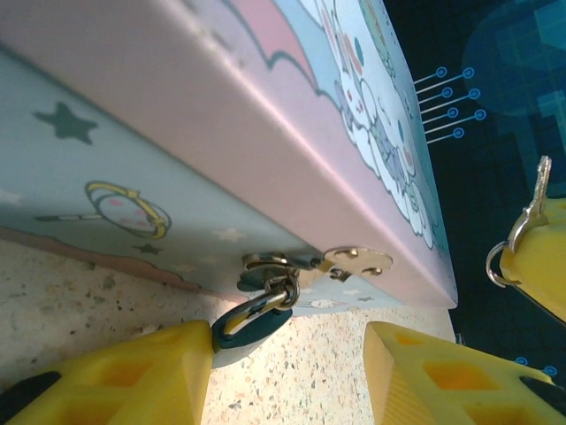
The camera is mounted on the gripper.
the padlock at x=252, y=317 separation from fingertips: 1.3 cm
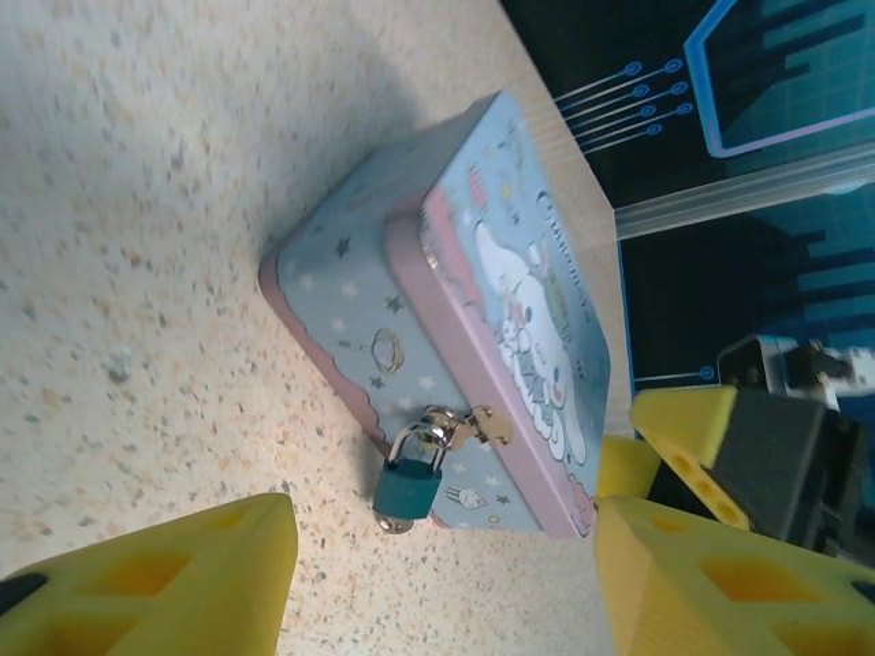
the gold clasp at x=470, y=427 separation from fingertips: 11.1 cm
